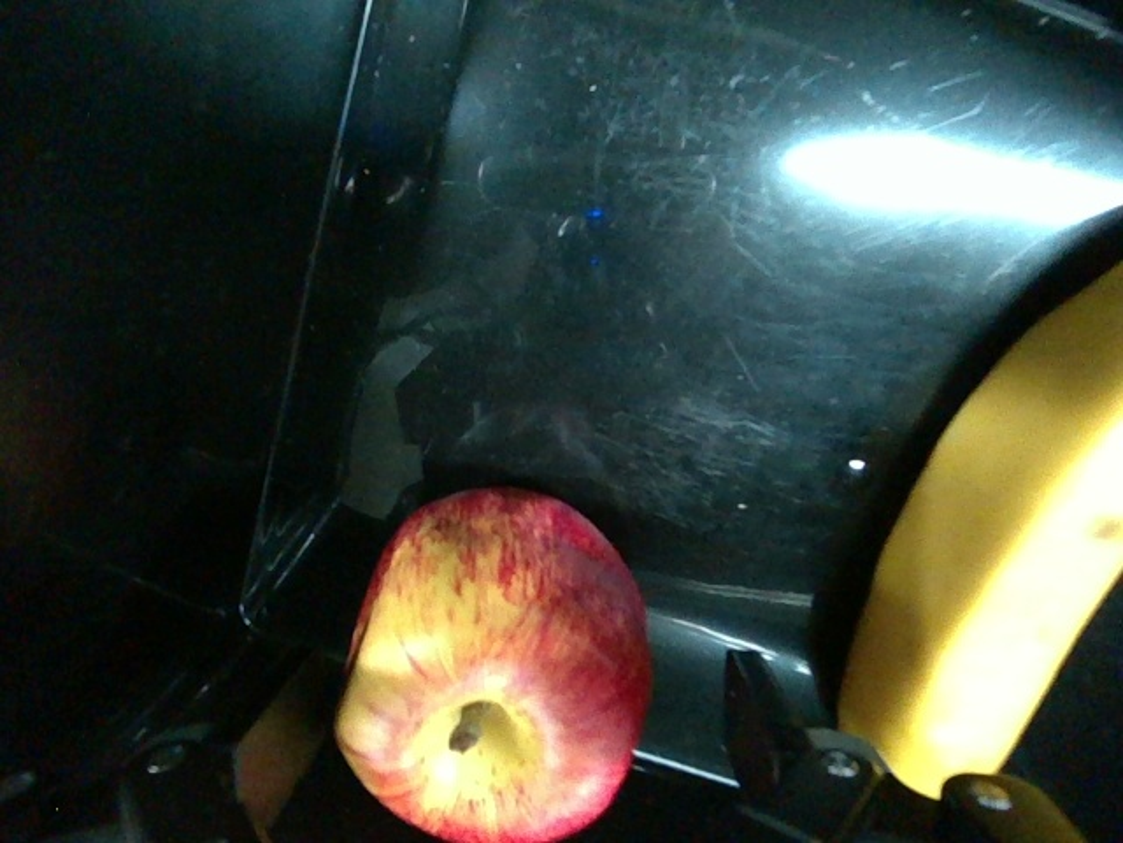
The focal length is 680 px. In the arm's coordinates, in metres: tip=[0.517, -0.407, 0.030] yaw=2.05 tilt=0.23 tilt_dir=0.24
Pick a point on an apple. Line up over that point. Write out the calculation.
Apple: at (488, 720)
Going straight down, the gripper lands at: (524, 686)
Gap right in the picture ≈ -0.003 m
Gap up in the picture ≈ 0.016 m, ignoring height (the point only appears below the landing spot because of the viewpoint)
Picture right, in the arm's axes = (cos(yaw), sin(yaw)) = (cos(2.05), sin(2.05)) = (-0.461, 0.887)
Picture up, in the arm's axes = (-sin(yaw), cos(yaw)) = (-0.887, -0.461)
Move = gap right × picture right + gap up × picture up = -0.003 × (-0.461, 0.887) + 0.016 × (-0.887, -0.461) = (-0.013, -0.010) m
Goal = tip + move = (0.517, -0.407) + (-0.013, -0.010) = (0.504, -0.417) m
Distance to move = √((-0.013)² + (-0.010)²) = 0.016 m
Lined up before the move (within 0.02 m)? 0.016 < 0.02, so yes
